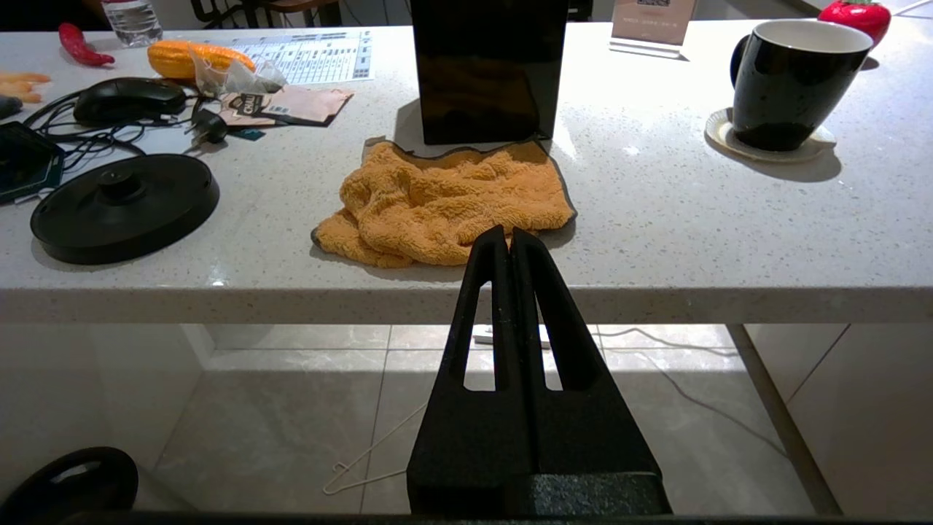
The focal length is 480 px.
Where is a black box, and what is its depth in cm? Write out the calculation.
Pixel: (487, 41)
Endpoints: (418, 72), (560, 72)
Span in the image = 560 - 418 = 142 px
Physical span: about 13.2 cm
Depth = focal length * physical span / span in the image = 480 * 13.2 / 142 = 44.6 cm
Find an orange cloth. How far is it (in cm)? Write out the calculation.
Pixel: (423, 203)
Endpoints: (344, 204), (570, 204)
Span in the image = 570 - 344 = 226 px
Physical span: about 18.4 cm
Depth = focal length * physical span / span in the image = 480 * 18.4 / 226 = 39.1 cm
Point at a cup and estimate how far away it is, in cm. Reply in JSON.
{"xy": [798, 59], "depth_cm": 39.8}
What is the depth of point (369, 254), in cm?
34.4
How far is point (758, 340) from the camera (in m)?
1.411
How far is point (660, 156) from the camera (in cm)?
46.3
